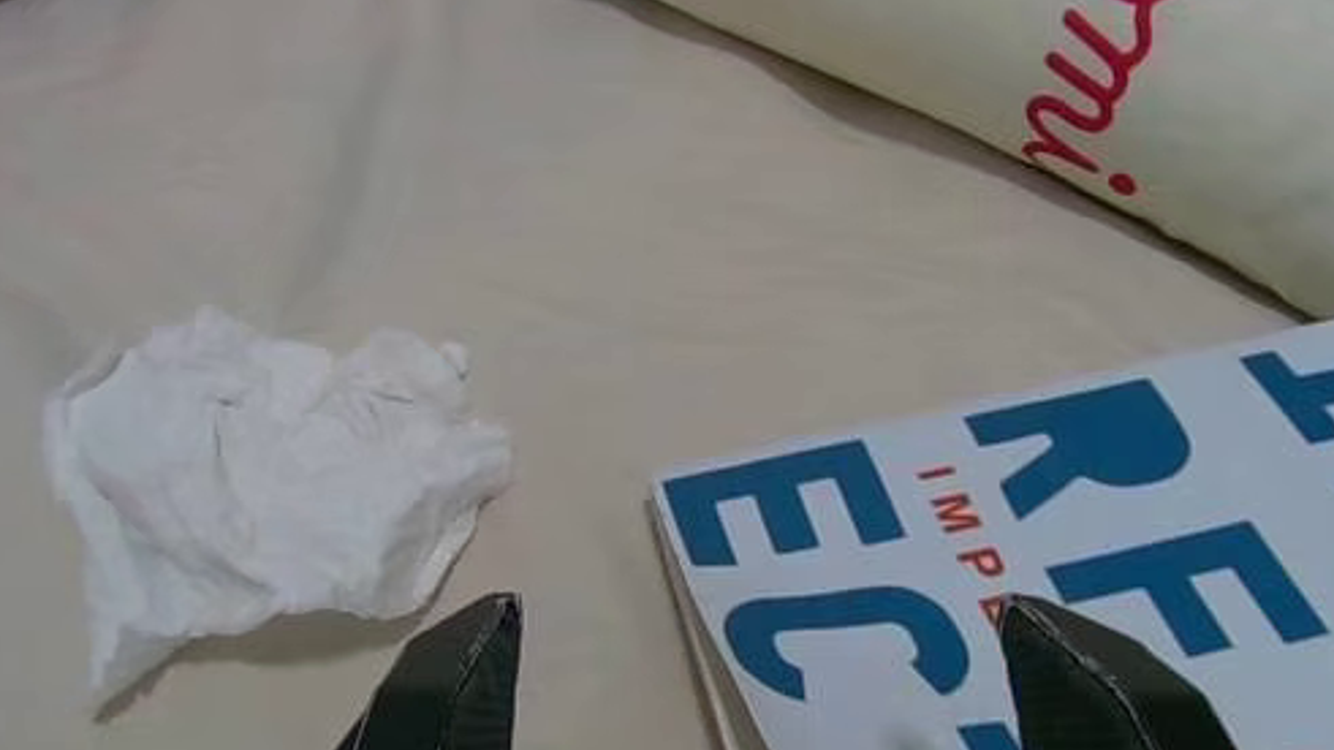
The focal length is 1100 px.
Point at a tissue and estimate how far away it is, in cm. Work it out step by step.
Pixel: (270, 482)
Opposite edges: (78, 530), (474, 413)
Apparent size = √((474 − 78)² + (530 − 413)²) = 413 px
Physical size ≈ 8.3 cm
Depth = focal length × physical size / apparent size = 1100 × 8.3 / 413 = 22.1 cm
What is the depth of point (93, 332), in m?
0.258
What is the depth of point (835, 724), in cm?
17.1
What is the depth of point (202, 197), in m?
0.289
